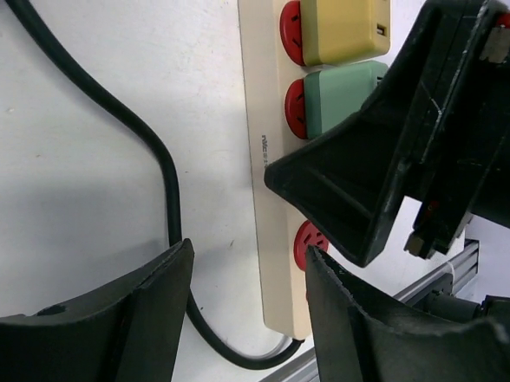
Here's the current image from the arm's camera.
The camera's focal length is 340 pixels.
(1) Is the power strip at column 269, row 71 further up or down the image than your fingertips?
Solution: up
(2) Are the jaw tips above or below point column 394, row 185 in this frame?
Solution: below
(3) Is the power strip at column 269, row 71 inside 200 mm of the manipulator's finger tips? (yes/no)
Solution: yes
